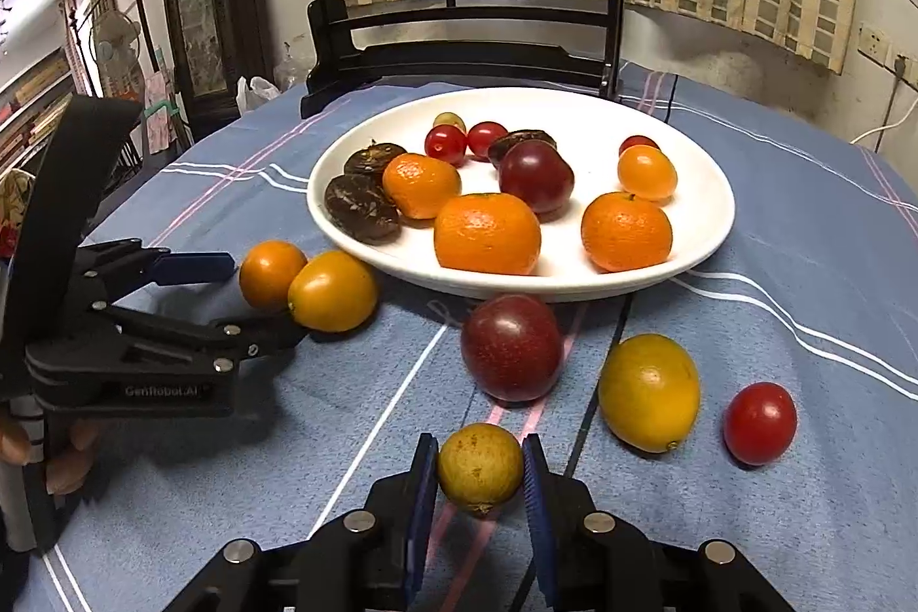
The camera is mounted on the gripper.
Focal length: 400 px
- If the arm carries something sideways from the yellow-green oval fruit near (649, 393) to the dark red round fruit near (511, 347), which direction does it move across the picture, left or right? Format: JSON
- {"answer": "left"}
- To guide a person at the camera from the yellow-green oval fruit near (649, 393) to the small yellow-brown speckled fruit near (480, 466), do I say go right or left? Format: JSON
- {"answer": "left"}
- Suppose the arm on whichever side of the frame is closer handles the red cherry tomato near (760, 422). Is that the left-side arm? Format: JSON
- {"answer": "no"}
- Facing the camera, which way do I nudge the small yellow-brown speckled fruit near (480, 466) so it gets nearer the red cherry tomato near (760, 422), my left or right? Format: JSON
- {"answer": "left"}
